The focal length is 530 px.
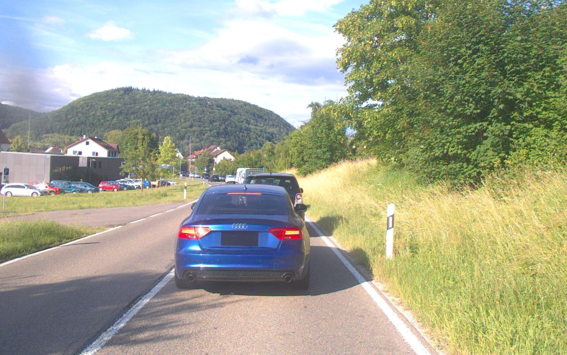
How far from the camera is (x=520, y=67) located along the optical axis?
16.4m

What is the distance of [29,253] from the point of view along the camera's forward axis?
33.3 feet

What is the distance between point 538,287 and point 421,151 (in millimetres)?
13956

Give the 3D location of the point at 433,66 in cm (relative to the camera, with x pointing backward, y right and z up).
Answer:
(-1832, 521, 366)

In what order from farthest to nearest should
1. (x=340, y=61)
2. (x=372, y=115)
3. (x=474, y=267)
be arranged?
1. (x=340, y=61)
2. (x=372, y=115)
3. (x=474, y=267)

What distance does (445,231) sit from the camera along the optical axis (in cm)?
1033

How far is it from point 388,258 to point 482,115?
11855 millimetres

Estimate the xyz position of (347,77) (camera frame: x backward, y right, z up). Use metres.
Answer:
(-25.81, 3.12, 4.64)

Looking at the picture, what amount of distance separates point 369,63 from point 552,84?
29.1ft

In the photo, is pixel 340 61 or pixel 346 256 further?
pixel 340 61

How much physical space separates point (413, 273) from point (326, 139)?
4811 centimetres

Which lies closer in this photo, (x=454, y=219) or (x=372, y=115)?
(x=454, y=219)

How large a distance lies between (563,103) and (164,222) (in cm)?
1268

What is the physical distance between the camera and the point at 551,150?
1493 centimetres

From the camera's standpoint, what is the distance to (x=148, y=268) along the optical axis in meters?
8.75

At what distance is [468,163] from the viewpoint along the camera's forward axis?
17.5 m

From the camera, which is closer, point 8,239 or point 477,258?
point 477,258

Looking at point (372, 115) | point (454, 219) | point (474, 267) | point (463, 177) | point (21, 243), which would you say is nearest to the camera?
point (474, 267)

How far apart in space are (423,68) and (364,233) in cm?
697

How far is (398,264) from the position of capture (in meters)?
8.55

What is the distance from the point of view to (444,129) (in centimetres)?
1862

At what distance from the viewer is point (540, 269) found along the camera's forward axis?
647 cm

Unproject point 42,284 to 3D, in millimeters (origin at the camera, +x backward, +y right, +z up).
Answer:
(-7462, -3357, -1412)
